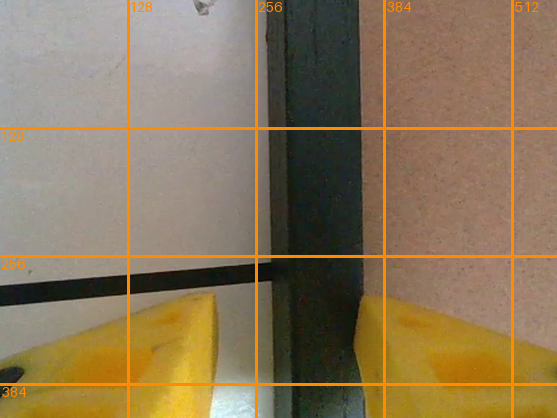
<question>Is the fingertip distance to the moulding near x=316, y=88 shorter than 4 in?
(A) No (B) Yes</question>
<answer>B</answer>
